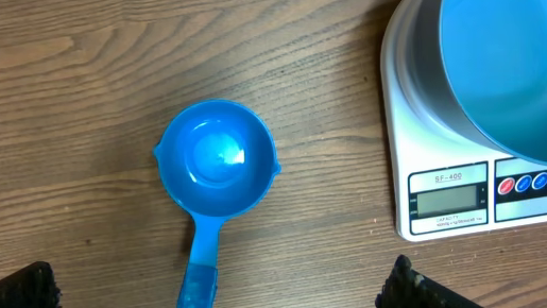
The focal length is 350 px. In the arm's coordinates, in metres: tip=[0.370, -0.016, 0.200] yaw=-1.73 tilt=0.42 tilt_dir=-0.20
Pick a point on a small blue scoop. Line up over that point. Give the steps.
Small blue scoop: pixel (214, 181)
Going straight down, the gripper lands at: (220, 190)
Offset right in the image: about -0.005 m
Offset up in the image: about 0.008 m
Image right, in the arm's axes = (cos(yaw), sin(yaw)) = (cos(-1.73), sin(-1.73)) = (-0.159, -0.987)
Image up, in the arm's axes = (-sin(yaw), cos(yaw)) = (0.987, -0.159)
Move = offset right * image right + offset up * image up = -0.005 * (-0.159, -0.987) + 0.008 * (0.987, -0.159) = (0.009, 0.004) m
New position = tip + move = (0.370, -0.016) + (0.009, 0.004) = (0.379, -0.012) m
Distance to move = sqrt(0.009^2 + 0.004^2) = 0.010 m
Lined up before moving (within 0.02 m)? 0.010 < 0.02, so yes
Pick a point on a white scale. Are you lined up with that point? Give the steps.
White scale: pixel (448, 198)
Going straight down, the gripper lands at: (220, 190)
Offset right in the image: about 0.192 m
Offset up in the image: about -0.004 m
Image right, in the arm's axes = (cos(yaw), sin(yaw)) = (cos(-1.73), sin(-1.73)) = (-0.159, -0.987)
Image up, in the arm's axes = (-sin(yaw), cos(yaw)) = (0.987, -0.159)
Move = offset right * image right + offset up * image up = 0.192 * (-0.159, -0.987) + (-0.004) * (0.987, -0.159) = (-0.034, -0.189) m
New position = tip + move = (0.370, -0.016) + (-0.034, -0.189) = (0.336, -0.205) m
Distance to move = sqrt((-0.034)^2 + (-0.189)^2) = 0.192 m
Lined up (within 0.02 m)? 0.192 >= 0.02, so no
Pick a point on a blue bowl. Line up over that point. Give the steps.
Blue bowl: pixel (511, 64)
Going straight down, the gripper lands at: (220, 190)
Offset right in the image: about 0.222 m
Offset up in the image: about 0.102 m
Image right, in the arm's axes = (cos(yaw), sin(yaw)) = (cos(-1.73), sin(-1.73)) = (-0.159, -0.987)
Image up, in the arm's axes = (-sin(yaw), cos(yaw)) = (0.987, -0.159)
Move = offset right * image right + offset up * image up = 0.222 * (-0.159, -0.987) + 0.102 * (0.987, -0.159) = (0.065, -0.235) m
New position = tip + move = (0.370, -0.016) + (0.065, -0.235) = (0.435, -0.251) m
Distance to move = sqrt(0.065^2 + (-0.235)^2) = 0.244 m
Lined up before moving (within 0.02 m)? 0.244 >= 0.02, so no
